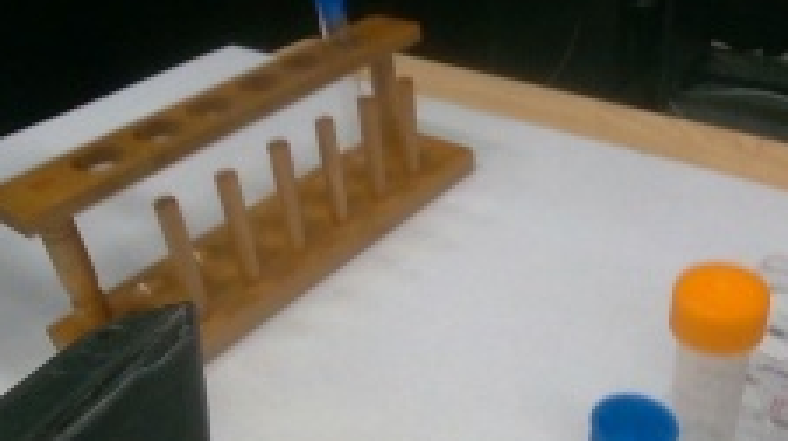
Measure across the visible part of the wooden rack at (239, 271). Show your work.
True size ≈ 19.2 cm
Edges: (63, 289), (414, 123)
Apparent size = √((414 − 63)² + (289 − 123)²) = 388 px
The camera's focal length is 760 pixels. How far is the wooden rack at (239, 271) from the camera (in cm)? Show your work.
Distance from the camera = focal length × true size ÷ apparent size = 760 × 19.2 ÷ 388 = 37.6 cm
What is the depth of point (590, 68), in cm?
164.0
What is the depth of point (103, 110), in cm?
57.5
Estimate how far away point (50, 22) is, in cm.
99.8
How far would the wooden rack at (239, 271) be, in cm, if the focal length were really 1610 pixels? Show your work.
Distance from the camera = focal length × true size ÷ apparent size = 1610 × 19.2 ÷ 388 = 79.7 cm
